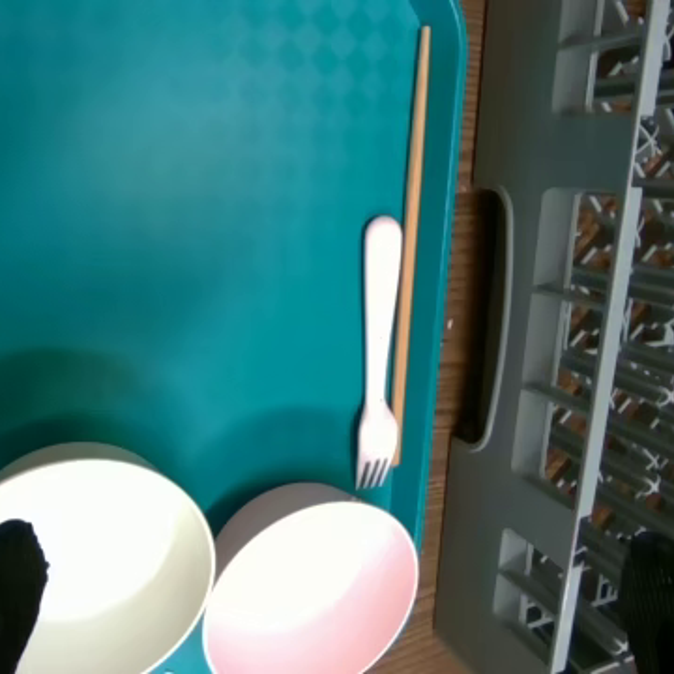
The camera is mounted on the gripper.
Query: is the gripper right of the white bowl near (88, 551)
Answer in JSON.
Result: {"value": true}
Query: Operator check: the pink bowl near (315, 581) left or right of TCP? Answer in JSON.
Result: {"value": "left"}
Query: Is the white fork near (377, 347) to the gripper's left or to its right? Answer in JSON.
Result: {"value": "right"}
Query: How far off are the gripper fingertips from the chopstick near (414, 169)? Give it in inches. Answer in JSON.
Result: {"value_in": 10.2}
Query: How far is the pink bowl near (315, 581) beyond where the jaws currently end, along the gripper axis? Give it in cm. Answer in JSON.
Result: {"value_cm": 19.2}
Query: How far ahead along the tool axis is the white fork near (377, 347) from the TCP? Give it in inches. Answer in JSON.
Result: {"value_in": 9.1}
